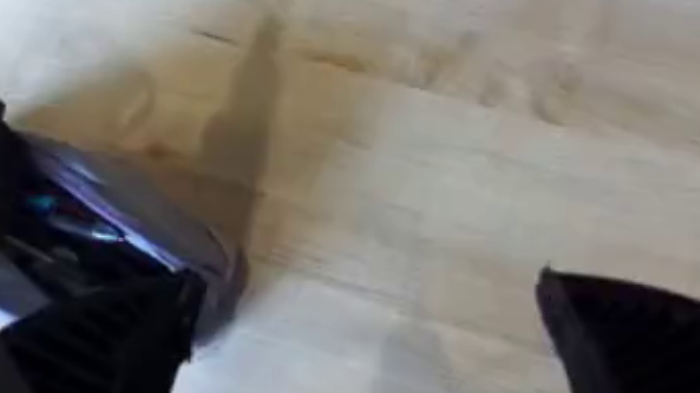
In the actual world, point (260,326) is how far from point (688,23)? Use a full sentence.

The Euclidean distance from point (260,326) to point (688,23) measures 326 mm.

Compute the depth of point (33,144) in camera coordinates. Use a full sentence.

From the viewpoint of this photo, point (33,144) is 406 mm away.

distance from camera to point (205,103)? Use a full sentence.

The estimated depth of point (205,103) from the camera is 506 mm.

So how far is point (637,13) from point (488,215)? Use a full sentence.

The straight-line distance between point (637,13) and point (488,215) is 158 mm.

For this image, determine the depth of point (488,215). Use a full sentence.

The camera is separated from point (488,215) by 461 mm.

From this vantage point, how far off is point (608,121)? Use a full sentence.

From the viewpoint of this photo, point (608,121) is 460 mm away.

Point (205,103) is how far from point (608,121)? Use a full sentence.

The segment joining point (608,121) and point (205,103) has a length of 260 mm.

